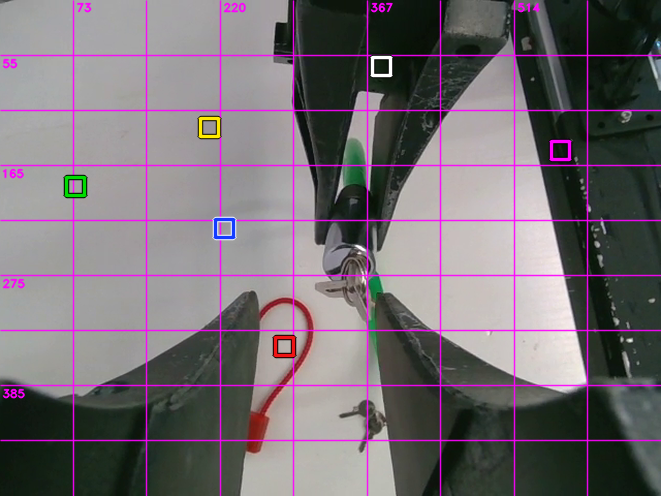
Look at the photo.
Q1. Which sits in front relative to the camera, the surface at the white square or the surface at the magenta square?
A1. the surface at the white square

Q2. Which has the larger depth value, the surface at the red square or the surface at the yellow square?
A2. the surface at the yellow square

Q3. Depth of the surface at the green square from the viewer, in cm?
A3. 51.4 centimetres

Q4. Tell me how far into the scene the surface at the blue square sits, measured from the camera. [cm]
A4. 46.3 centimetres

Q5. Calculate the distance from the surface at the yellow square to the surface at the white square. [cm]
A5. 35.4 centimetres

